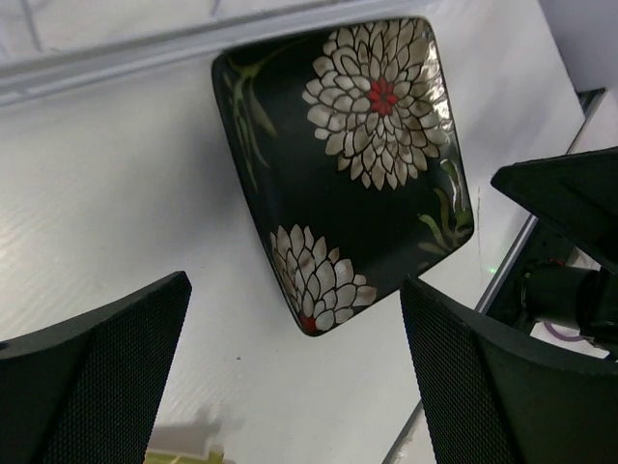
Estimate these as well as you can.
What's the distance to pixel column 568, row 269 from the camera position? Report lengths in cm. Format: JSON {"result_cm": 37.3}
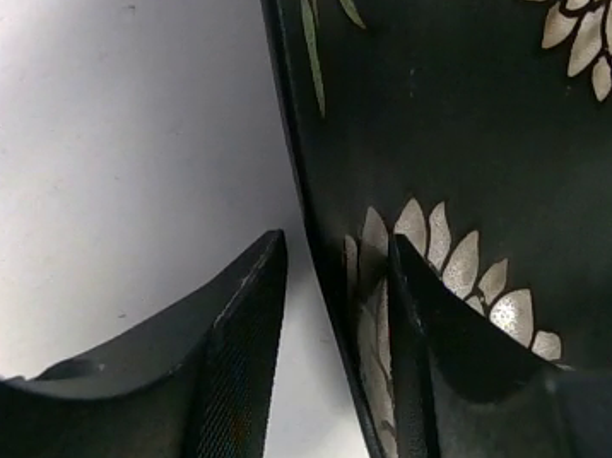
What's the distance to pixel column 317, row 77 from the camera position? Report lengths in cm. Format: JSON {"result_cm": 12.6}
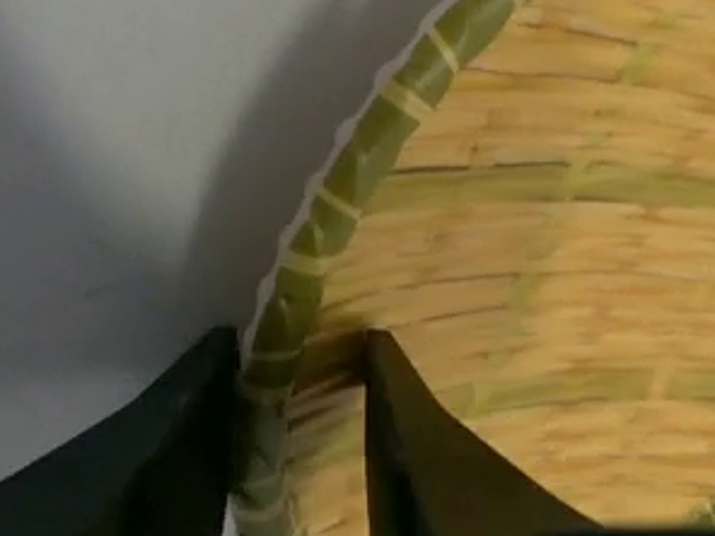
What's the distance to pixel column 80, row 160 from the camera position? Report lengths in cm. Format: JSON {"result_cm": 11.6}
